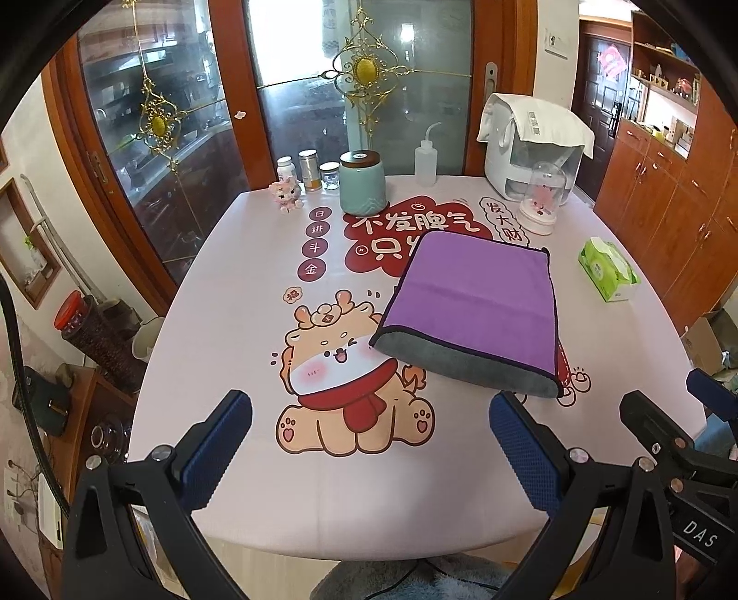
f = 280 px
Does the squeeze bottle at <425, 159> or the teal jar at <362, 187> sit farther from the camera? squeeze bottle
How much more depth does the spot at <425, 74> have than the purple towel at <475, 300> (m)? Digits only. 0.103
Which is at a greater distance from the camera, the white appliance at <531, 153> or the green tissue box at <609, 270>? white appliance
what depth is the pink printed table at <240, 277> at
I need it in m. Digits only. 0.541
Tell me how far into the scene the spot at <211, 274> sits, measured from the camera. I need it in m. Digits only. 0.556
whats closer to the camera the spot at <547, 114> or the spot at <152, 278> spot at <547, 114>
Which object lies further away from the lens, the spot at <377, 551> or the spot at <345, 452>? spot at <345, 452>
